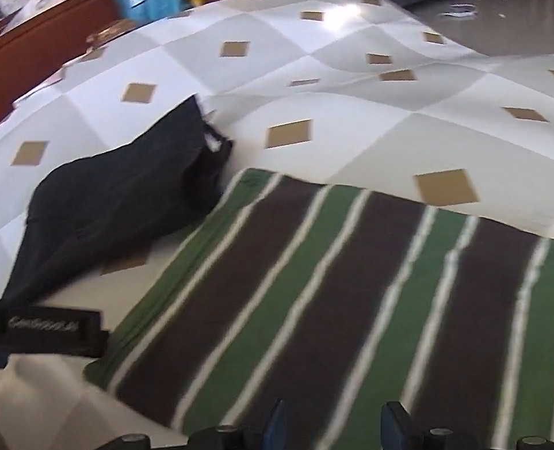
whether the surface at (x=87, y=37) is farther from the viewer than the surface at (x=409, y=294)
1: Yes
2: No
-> 1: Yes
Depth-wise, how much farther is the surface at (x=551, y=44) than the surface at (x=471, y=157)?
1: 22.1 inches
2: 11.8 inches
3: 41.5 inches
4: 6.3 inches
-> 3: 41.5 inches
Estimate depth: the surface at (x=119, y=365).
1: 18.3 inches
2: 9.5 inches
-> 2: 9.5 inches
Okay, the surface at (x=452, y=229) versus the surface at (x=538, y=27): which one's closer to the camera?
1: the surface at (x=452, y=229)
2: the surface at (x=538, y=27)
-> 1: the surface at (x=452, y=229)
